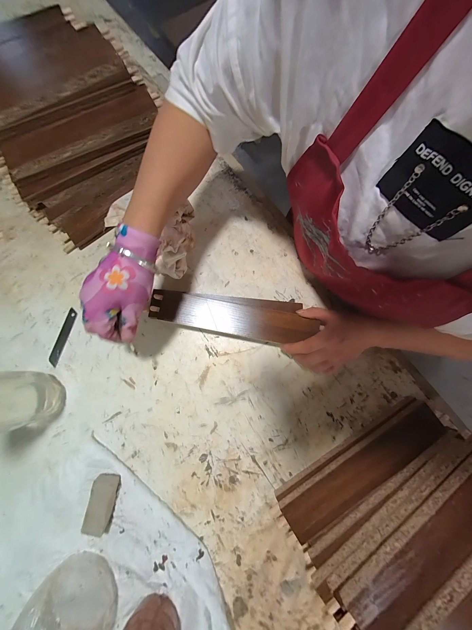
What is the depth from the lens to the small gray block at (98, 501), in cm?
31.5
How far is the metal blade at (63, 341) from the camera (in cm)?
38.3
